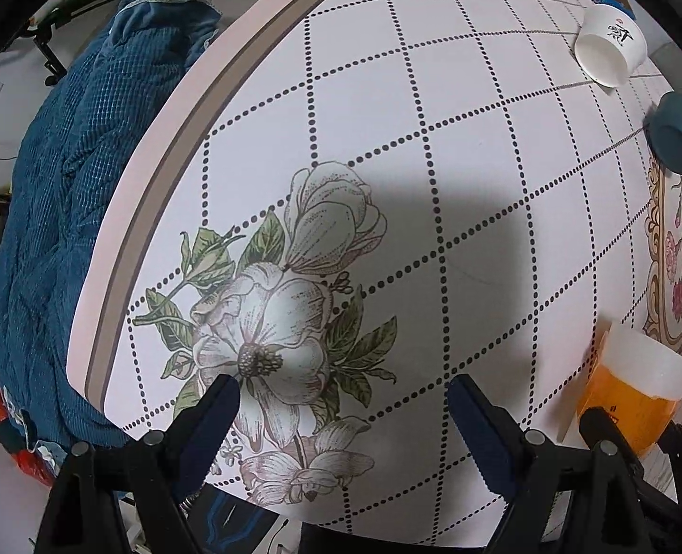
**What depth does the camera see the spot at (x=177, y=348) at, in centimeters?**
13.4 centimeters.

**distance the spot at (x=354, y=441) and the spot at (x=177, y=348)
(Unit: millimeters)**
106 millimeters.

